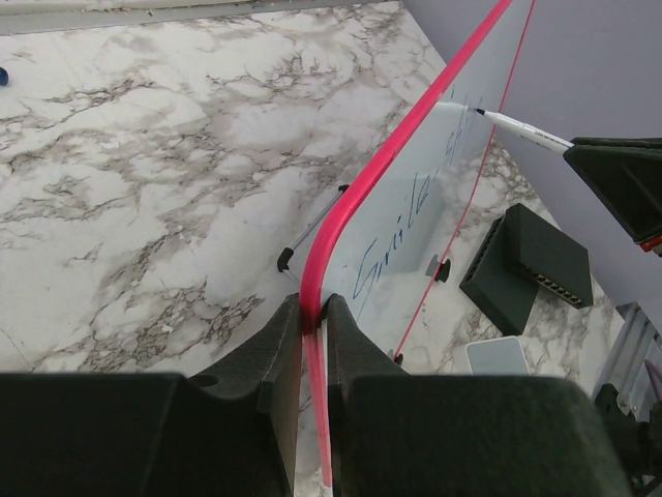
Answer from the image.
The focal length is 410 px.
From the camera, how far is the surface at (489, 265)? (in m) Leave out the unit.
0.538
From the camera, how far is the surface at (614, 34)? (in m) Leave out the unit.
0.571
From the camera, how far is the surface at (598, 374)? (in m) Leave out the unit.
0.611
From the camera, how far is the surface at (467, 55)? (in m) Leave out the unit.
0.204
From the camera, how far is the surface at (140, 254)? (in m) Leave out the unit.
0.343
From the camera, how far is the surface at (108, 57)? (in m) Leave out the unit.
0.394
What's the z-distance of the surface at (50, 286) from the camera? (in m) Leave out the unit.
0.303
